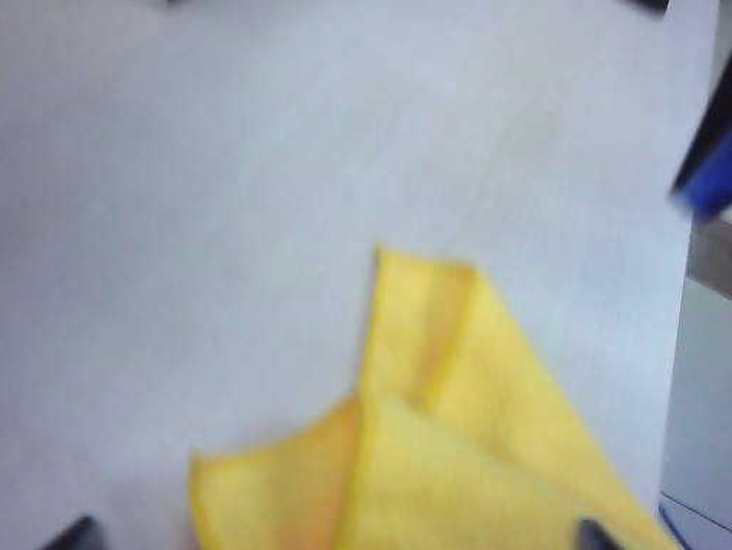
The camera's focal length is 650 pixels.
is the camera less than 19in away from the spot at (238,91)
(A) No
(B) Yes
(B)
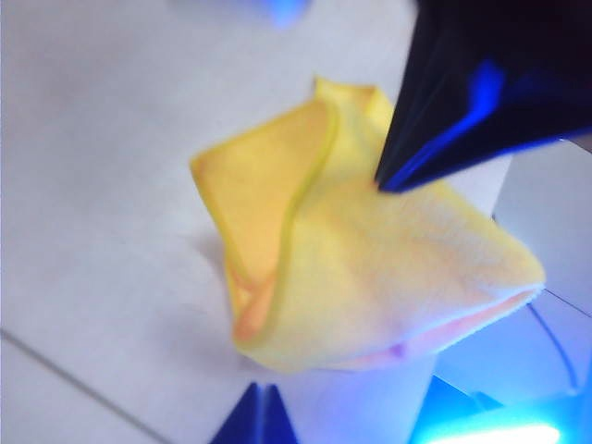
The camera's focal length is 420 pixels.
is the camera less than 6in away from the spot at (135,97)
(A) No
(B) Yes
(A)
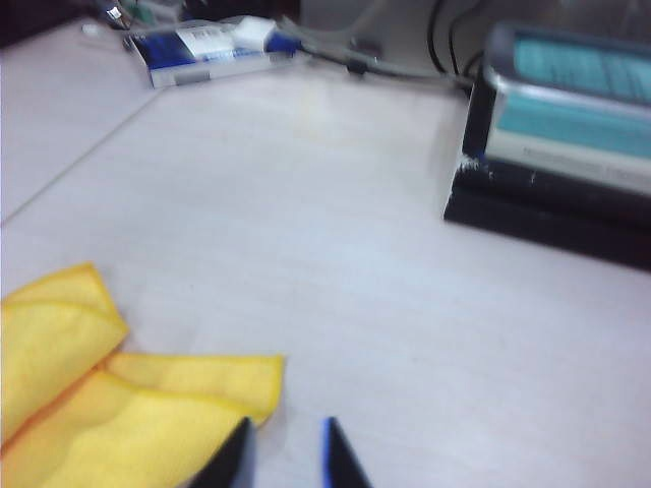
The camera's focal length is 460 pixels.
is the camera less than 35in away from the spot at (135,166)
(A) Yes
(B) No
(A)
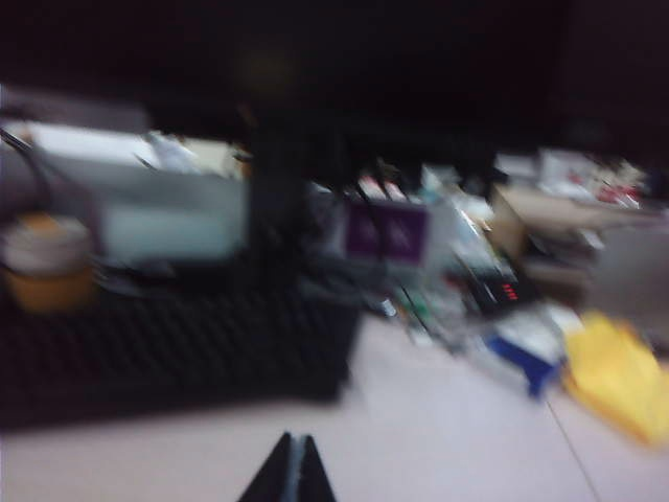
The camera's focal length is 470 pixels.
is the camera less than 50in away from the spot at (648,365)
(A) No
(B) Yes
(B)
